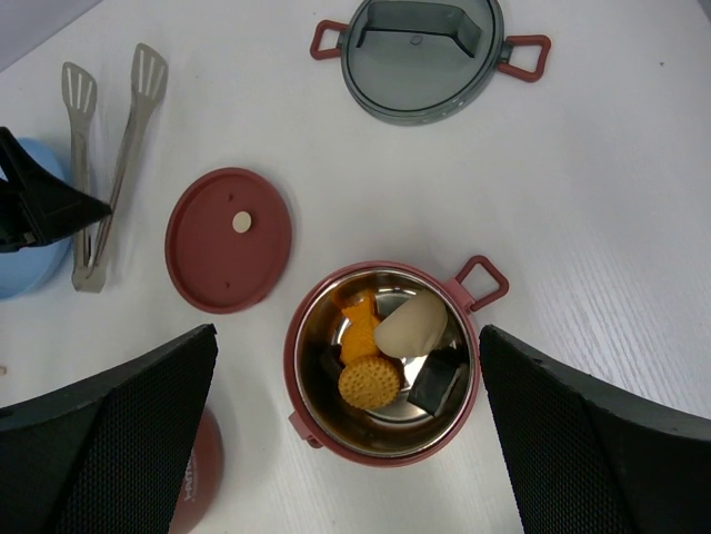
how far forward along the gripper's pointing direction is the maroon lid at <228, 236> relative to the finger tips
Tell me briefly. -> 8.9 inches from the fingertips.
If the gripper moves 2 inches in the direction it points, is it still short of the round orange-yellow biscuit at <369, 383>, or not? (Y/N) -> Y
For the round orange-yellow biscuit at <369, 383>, what's the left/right correction for the gripper? Tell me briefly. -> Looks like 0.6 inches right.
